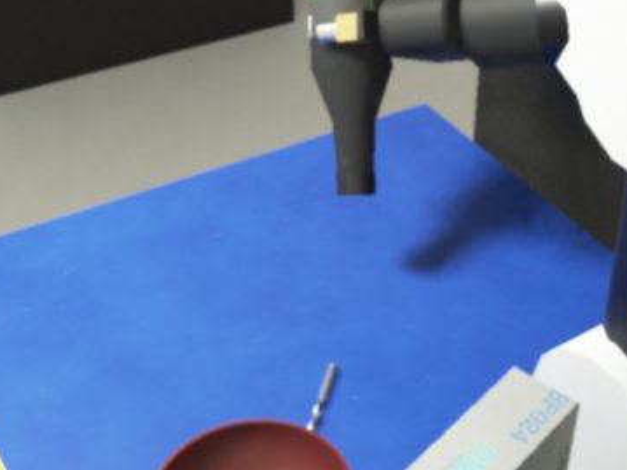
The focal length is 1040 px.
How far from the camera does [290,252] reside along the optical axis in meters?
0.85

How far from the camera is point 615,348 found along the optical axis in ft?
1.79

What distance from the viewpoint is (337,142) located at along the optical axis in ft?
2.53

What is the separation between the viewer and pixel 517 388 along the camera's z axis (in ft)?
1.61

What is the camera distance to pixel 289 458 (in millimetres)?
660

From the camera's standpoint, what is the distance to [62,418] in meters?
0.72

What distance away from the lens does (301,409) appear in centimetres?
71.4

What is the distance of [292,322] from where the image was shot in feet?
2.57
